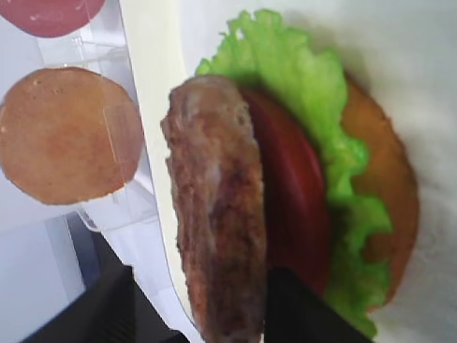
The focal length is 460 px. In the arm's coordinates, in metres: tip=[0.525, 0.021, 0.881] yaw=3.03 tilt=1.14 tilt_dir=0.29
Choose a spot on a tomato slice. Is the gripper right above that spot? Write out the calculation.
Tomato slice: pixel (297, 205)
Where the gripper would land: (207, 288)
Error right in the picture ≈ -0.003 m
Error up in the picture ≈ 0.016 m
Picture right, in the arm's axes = (cos(yaw), sin(yaw)) = (cos(3.03), sin(3.03)) = (-0.994, 0.111)
Picture up, in the arm's axes = (-sin(yaw), cos(yaw)) = (-0.111, -0.994)
Move = error right × picture right + error up × picture up = -0.003 × (-0.994, 0.111) + 0.016 × (-0.111, -0.994) = (0.001, -0.016) m
Goal = tip + move = (0.525, 0.021) + (0.001, -0.016) = (0.526, 0.005) m
Length of the move = √(0.001² + (-0.016)²) = 0.016 m
Lined up (within 0.02 m)? 0.016 < 0.02, so yes
